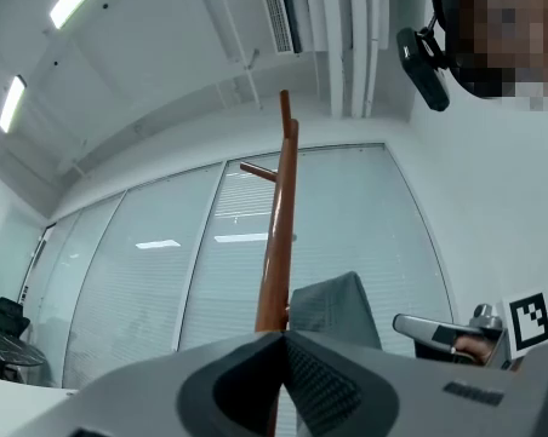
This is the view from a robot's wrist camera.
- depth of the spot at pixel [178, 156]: 142 cm
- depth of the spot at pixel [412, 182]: 78 cm
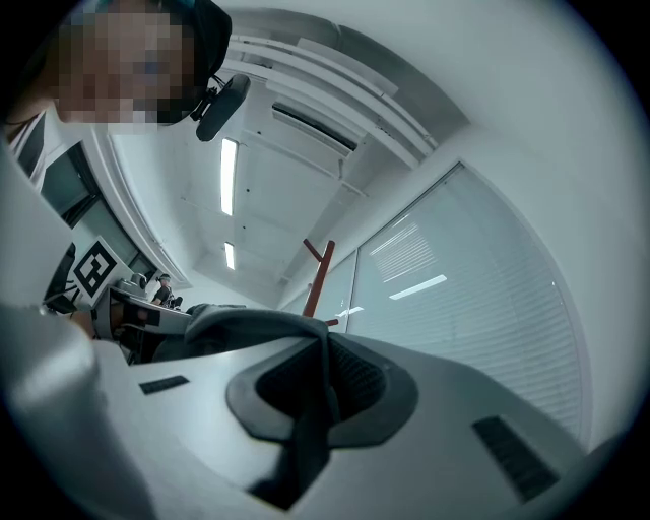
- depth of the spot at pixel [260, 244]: 318 cm
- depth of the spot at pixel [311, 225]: 251 cm
